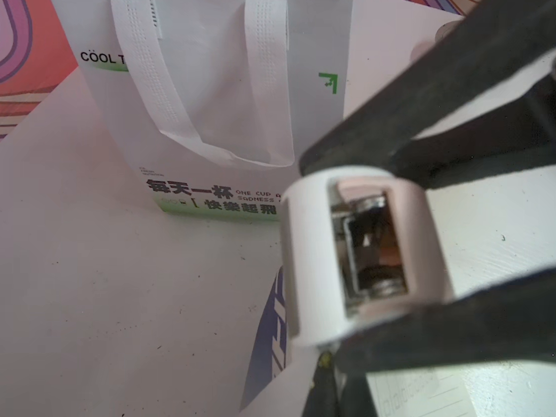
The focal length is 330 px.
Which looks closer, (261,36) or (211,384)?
(261,36)

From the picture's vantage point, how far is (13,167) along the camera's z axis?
469mm

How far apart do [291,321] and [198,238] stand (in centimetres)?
33.0

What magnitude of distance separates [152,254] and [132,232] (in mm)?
37

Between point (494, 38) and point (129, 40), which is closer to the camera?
point (494, 38)

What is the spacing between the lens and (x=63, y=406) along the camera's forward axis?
0.346 metres

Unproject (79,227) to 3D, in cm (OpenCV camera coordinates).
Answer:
(-21.7, 1.8, 42.2)

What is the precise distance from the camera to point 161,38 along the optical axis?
0.232m

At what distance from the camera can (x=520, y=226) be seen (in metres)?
0.357

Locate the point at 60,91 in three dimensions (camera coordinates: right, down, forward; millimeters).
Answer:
(-298, -157, 519)

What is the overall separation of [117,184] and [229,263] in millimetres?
173

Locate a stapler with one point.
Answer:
(309, 263)

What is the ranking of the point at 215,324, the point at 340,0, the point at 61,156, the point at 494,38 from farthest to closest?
the point at 61,156, the point at 215,324, the point at 340,0, the point at 494,38

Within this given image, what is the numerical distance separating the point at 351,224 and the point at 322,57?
0.171m

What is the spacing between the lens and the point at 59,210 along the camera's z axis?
0.435m

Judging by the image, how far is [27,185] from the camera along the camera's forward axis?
0.455 m

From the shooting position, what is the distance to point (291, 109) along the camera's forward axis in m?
0.248

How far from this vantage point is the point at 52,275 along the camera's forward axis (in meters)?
0.401
